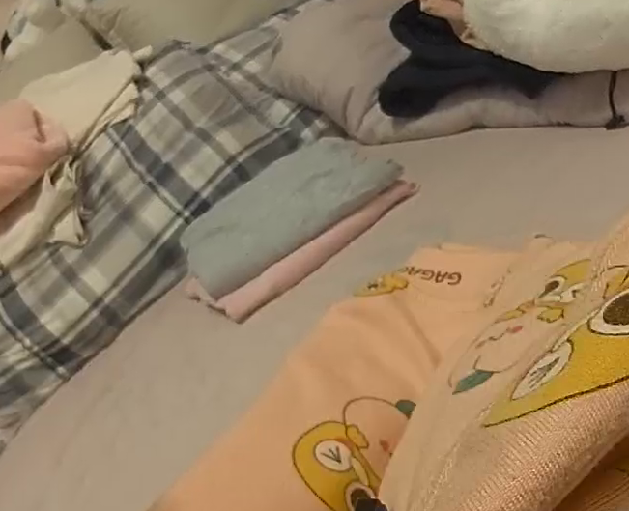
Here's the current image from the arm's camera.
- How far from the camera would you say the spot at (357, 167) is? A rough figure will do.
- Roughly 26 inches from the viewpoint.
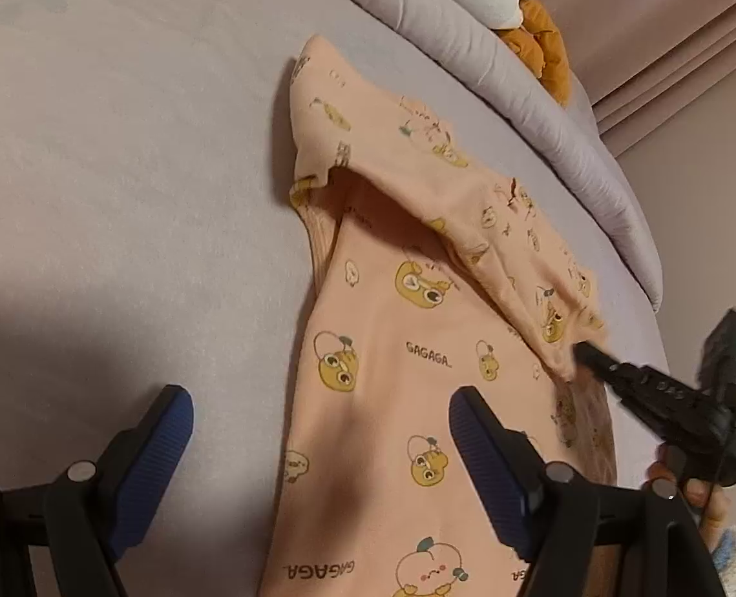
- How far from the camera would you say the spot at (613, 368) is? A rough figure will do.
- Roughly 10 inches from the viewpoint.
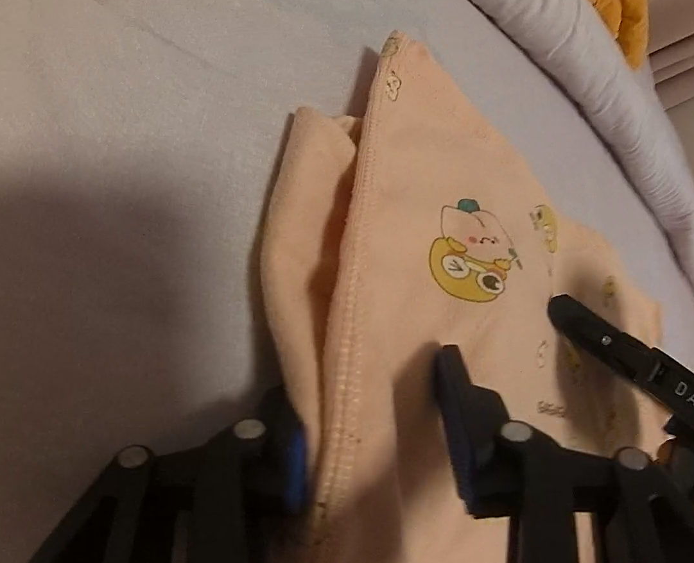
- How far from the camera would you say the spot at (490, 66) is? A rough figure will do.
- Roughly 9 inches from the viewpoint.
